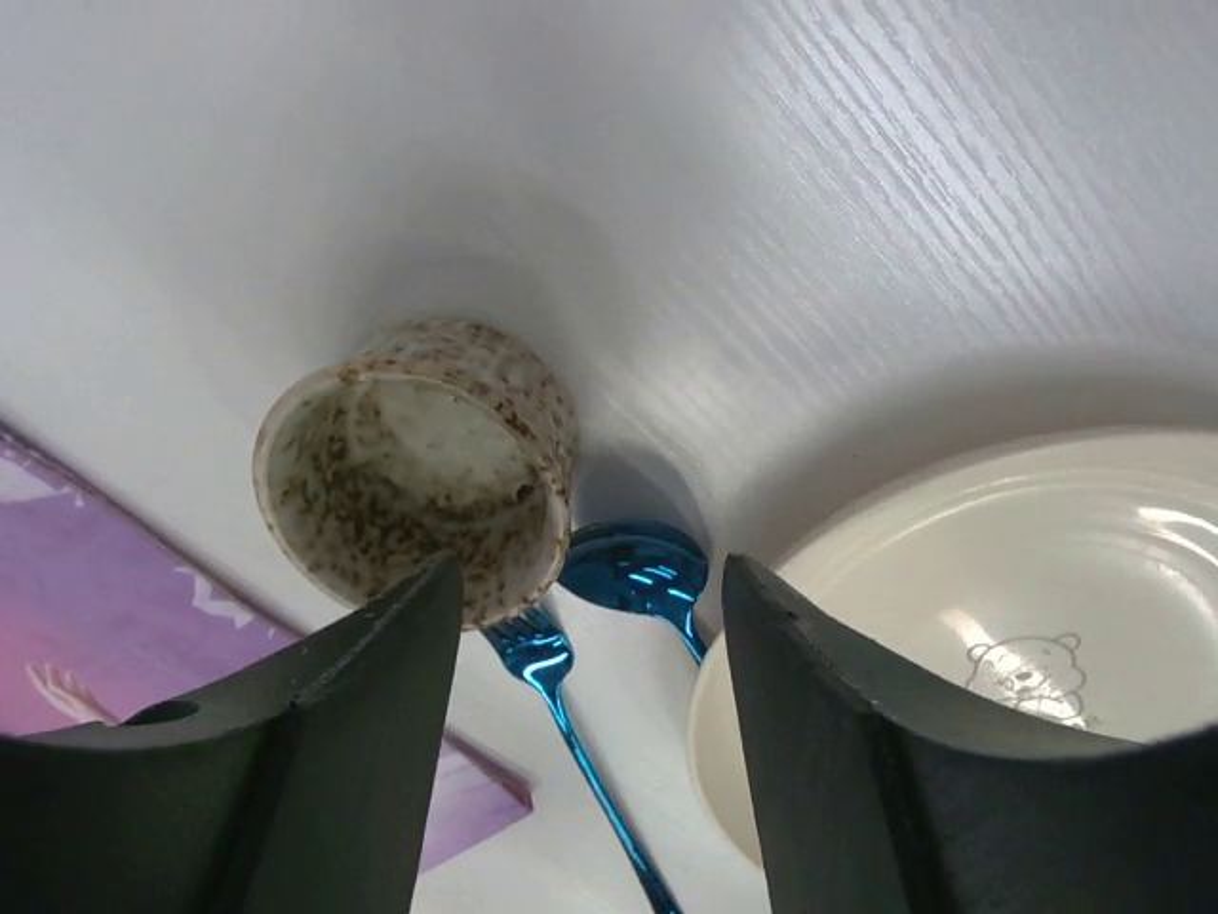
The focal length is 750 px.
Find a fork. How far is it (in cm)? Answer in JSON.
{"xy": [530, 642], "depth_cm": 23.1}
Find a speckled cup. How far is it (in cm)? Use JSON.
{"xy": [429, 446], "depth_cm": 19.2}
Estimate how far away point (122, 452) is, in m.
0.212
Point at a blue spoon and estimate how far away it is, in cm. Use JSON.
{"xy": [632, 566], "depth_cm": 19.8}
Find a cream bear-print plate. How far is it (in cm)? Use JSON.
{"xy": [1041, 572], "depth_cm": 20.2}
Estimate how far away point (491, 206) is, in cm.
16.7
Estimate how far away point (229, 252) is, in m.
0.178
